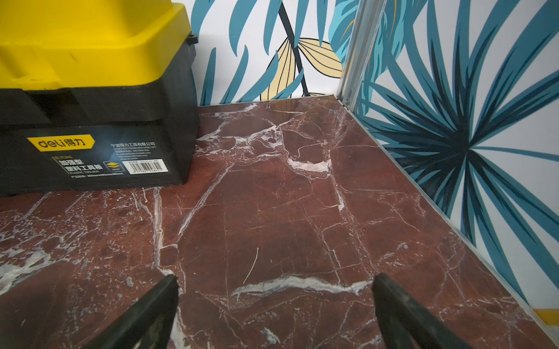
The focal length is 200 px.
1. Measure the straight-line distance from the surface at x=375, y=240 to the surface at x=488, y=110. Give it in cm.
That's roughly 19.8 cm.
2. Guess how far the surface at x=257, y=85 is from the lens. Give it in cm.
42.9 cm.
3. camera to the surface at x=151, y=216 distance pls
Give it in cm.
I'd say 22.5 cm.
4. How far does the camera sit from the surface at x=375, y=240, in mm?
I'd say 216 mm.
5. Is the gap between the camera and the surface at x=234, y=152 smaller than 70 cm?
yes
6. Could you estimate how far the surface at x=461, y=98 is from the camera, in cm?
Roughly 25.6 cm.
